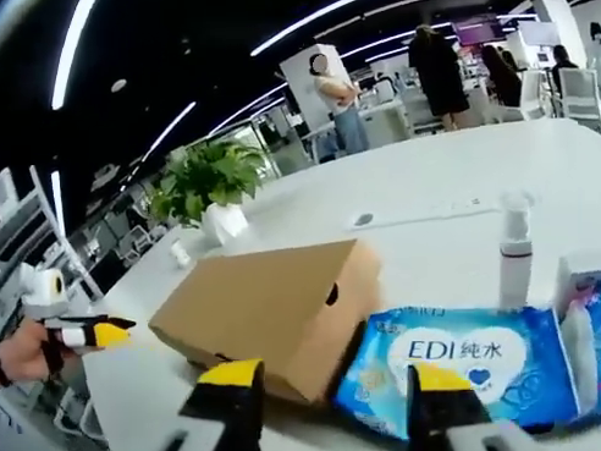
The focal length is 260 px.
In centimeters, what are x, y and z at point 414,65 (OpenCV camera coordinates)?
(110.2, -169.6, 209.5)

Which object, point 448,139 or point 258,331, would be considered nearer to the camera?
point 258,331

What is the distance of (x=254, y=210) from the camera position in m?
0.952

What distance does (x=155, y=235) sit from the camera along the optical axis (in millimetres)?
5079

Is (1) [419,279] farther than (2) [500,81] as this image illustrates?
No

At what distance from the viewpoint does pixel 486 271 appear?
233mm

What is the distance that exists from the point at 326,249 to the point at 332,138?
430.8 centimetres

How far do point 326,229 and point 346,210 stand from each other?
0.234 feet

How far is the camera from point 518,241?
13.6 cm

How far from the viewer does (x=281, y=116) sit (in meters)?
5.886

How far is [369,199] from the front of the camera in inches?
21.85

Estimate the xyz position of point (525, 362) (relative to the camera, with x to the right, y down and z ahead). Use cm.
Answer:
(15.1, 9.2, 10.5)

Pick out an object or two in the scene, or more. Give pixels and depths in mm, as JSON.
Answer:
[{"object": "box", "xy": [269, 309], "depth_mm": 211}]

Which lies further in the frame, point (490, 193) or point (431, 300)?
point (490, 193)

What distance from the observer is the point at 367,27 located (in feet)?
14.917

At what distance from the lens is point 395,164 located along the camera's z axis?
699 mm

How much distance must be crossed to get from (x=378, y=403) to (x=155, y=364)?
426mm

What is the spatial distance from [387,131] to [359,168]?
7.802ft
